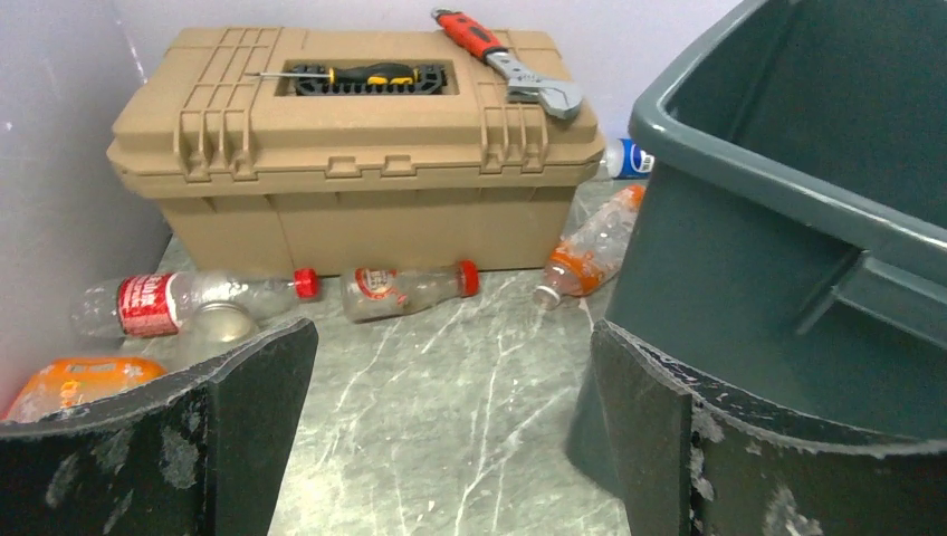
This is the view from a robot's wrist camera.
Is the small red-capped bottle located at <383, 293> under 100 mm across? Yep
With the small red-capped bottle located at <383, 293> as the reference, is the red-labelled bottle located at <140, 306> to its left or right in the image? Left
Moving the yellow-handled screwdriver located at <383, 73> toward the red-labelled bottle located at <140, 306>: is that a move to the left or to the right in this view? Left
Compared to the red-labelled bottle located at <140, 306>, which way vertically is the yellow-handled screwdriver located at <383, 73> in the image, down or up? Up
in the photo, does the small red-capped bottle located at <383, 293> have to go down or up to get to the yellow-handled screwdriver located at <383, 73>? Up
